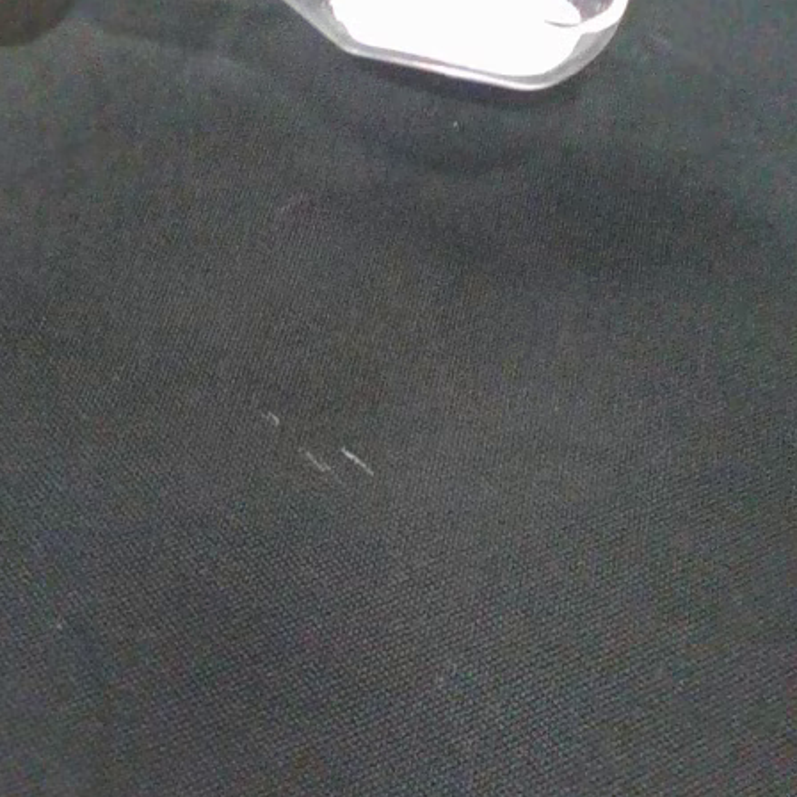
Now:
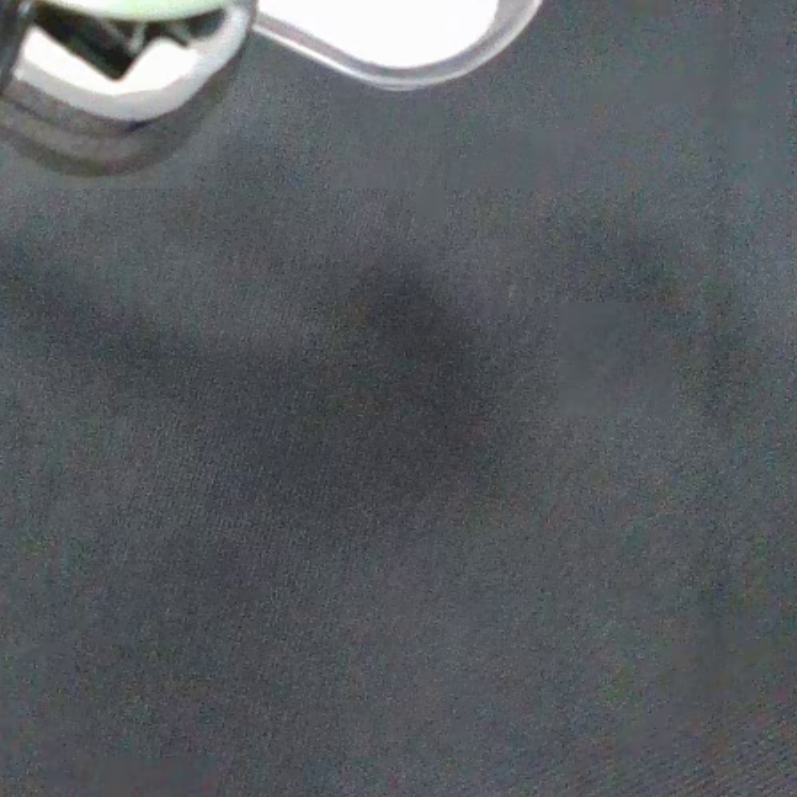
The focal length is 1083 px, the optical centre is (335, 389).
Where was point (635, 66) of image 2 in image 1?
out of view
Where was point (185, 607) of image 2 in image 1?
[570, 401]
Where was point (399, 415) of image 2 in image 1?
[723, 239]
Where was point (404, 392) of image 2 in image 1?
[725, 219]
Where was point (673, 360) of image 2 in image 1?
out of view
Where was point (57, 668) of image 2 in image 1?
[480, 448]
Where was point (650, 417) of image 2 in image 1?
out of view
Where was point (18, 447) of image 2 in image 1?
[414, 281]
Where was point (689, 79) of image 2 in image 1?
out of view
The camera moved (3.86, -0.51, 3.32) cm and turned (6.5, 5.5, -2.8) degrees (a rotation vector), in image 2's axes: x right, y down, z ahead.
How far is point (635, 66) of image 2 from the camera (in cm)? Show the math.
In image 1: out of view, so can't triangulate
Estimated depth ≈ 21.0 cm
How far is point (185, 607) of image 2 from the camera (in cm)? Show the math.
In image 1: (570, 401)
Lens distortion: small
Corrected for the turn = (570, 401) rotated by (-6.5, -5.5, 2.8) degrees = (461, 532)
Shift in x = 461 - 185 = 276 px
Pixels from centre = 461 - 335 = 126 px
Depth = (focal length × move right - pixels from centre × move ahead) / shift = (1083 × 3.86 - 126 × 3.32) / 276 = (4180.38 - 418.32) / 276 = 3762.06 / 276 = 13.6 cm
